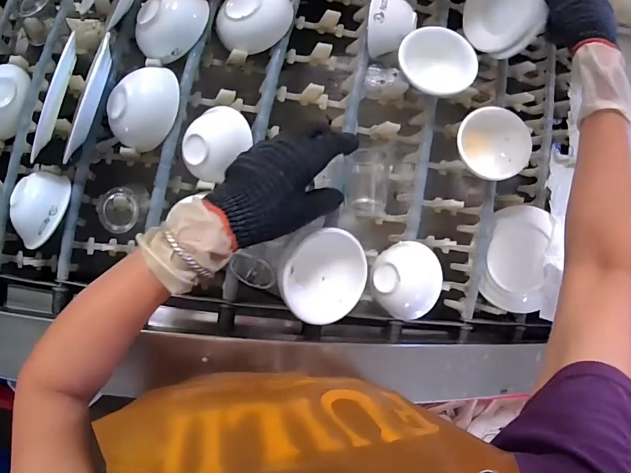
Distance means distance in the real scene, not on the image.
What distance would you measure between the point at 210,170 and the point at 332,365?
0.832 ft

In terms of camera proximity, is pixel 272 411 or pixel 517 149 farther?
pixel 517 149

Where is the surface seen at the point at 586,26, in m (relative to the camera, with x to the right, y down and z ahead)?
(0.241, -0.210, 0.295)

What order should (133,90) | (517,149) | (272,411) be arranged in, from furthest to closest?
(517,149), (133,90), (272,411)

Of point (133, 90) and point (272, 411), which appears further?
point (133, 90)

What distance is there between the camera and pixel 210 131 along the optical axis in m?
0.425

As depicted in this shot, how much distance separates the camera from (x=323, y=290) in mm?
453

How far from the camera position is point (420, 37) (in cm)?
44.5

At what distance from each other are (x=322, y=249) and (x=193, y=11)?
32.9 cm

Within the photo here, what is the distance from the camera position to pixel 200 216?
30.9cm

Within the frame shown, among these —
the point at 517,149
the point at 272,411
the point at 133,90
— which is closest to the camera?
the point at 272,411

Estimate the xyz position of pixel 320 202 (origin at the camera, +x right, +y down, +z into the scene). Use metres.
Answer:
(0.004, -0.031, 0.374)

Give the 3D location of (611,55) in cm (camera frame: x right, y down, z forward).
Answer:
(26.1, -17.8, 28.5)

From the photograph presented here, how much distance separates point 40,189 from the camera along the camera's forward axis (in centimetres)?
39.7

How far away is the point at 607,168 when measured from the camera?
0.967ft

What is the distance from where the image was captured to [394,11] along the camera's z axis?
436 millimetres

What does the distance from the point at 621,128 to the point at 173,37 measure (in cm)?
47.5

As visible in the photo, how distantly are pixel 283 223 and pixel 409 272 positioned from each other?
174 mm

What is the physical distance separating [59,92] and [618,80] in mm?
535

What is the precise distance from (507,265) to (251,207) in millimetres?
368

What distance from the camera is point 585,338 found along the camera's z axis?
24.7 cm

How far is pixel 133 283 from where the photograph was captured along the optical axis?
0.290 meters
